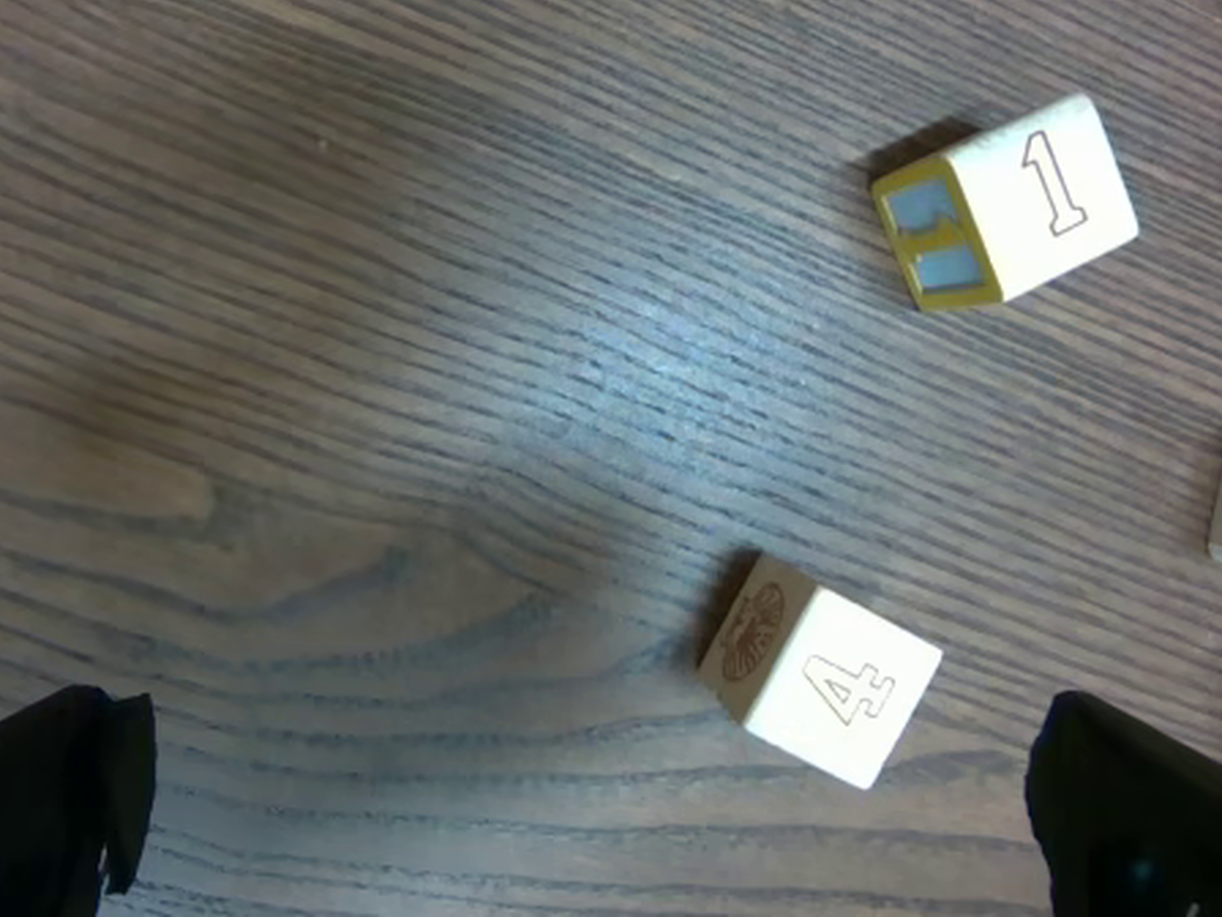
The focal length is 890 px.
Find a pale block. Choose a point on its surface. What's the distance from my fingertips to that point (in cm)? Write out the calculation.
Where the fingertips would meet: pixel (549, 743), depth ≈ 9.5 cm
Pale block: pixel (816, 672), depth ≈ 16.3 cm
Ahead = object depth - fingertip depth = 16.3 - 9.5 = 6.8 cm
Right of the fingertips ≈ 4.9 cm
Down from the fingertips ≈ 1.1 cm
Total distance = √(ahead² + right² + down²) = √(6.8² + 4.9² + 1.1²) = 8.5 cm
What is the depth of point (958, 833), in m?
0.20
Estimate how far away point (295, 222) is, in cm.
17.3
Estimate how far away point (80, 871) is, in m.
0.09
